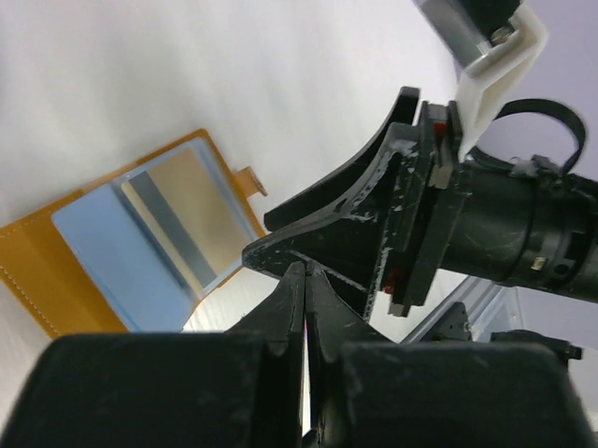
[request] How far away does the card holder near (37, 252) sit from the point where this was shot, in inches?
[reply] around 7.7in
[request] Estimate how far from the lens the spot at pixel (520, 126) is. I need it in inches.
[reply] around 22.8in
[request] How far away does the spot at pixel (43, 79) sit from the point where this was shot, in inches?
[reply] around 8.0in
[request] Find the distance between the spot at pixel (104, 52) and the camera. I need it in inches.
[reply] around 8.8in
